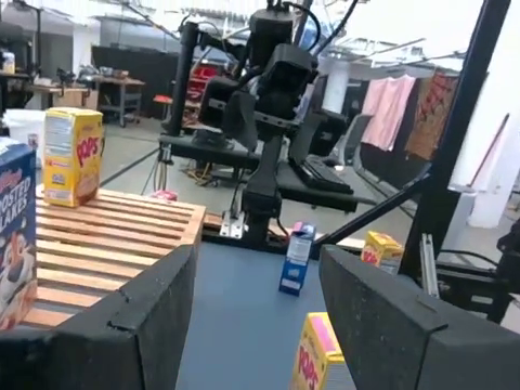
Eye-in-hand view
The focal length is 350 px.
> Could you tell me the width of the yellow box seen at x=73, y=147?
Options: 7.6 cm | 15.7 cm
7.6 cm
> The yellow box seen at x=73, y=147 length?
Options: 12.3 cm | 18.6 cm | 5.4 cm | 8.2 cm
12.3 cm
